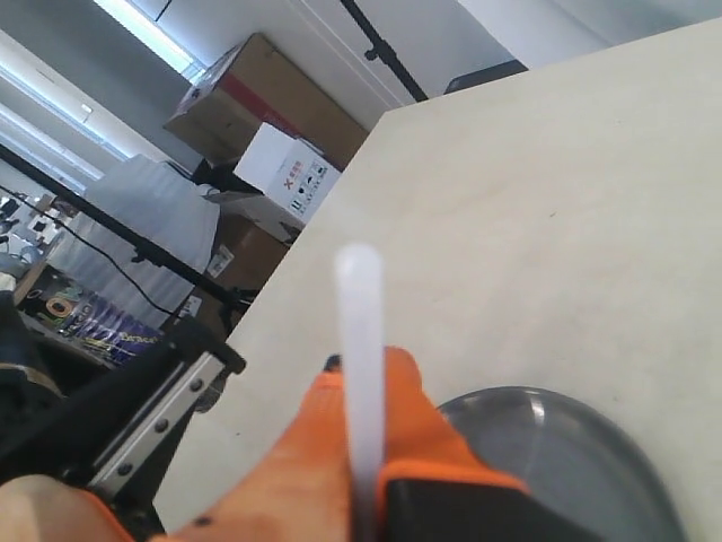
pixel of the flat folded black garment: not visible
depth to the plate at pixel [587, 463]: 32.7 centimetres
range to the point at [288, 188]: 185.5 centimetres
